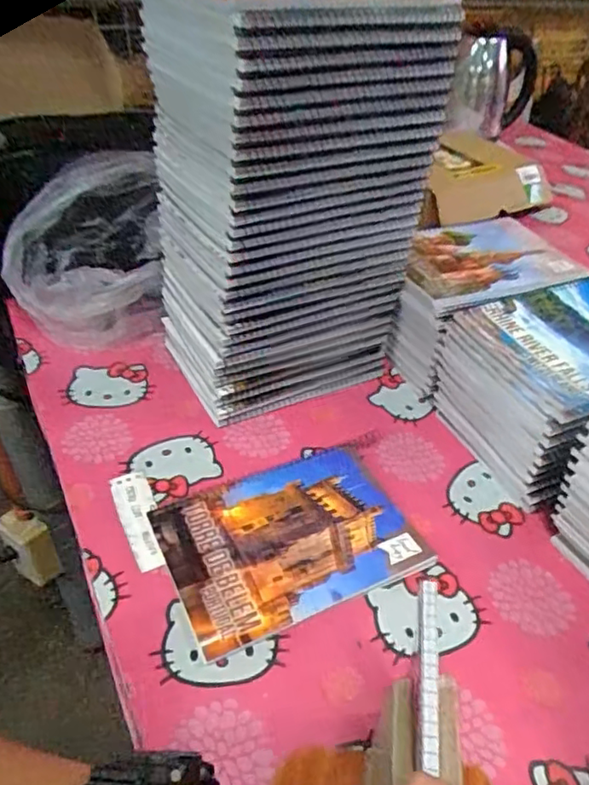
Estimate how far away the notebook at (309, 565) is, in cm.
50.5
